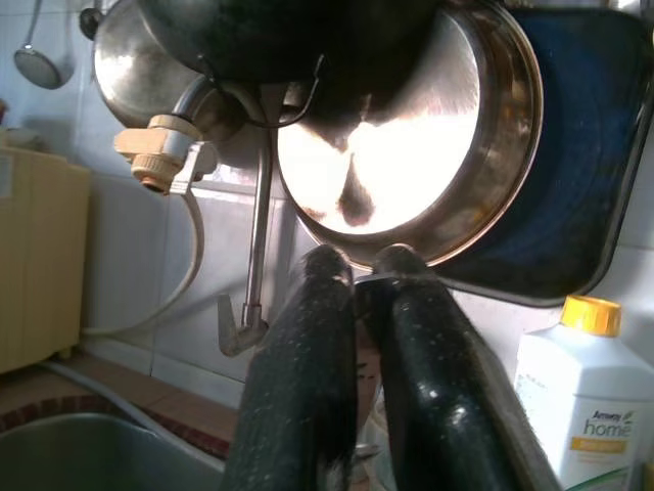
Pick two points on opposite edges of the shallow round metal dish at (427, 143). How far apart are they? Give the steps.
Real size ≈ 24.4 cm
Edges: (301, 219), (539, 77)
Size in the image = √((539 - 301)² + (219 - 77)²) = 277 px
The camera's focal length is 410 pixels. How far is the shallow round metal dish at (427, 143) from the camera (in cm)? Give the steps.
Depth = focal length · real size / size in the image = 410 · 24.4 / 277 = 36.1 cm
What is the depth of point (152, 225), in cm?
56.0
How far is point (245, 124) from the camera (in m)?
0.495
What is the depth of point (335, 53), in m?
0.324
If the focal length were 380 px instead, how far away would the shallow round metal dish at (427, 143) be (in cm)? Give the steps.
Depth = focal length · real size / size in the image = 380 · 24.4 / 277 = 33.5 cm
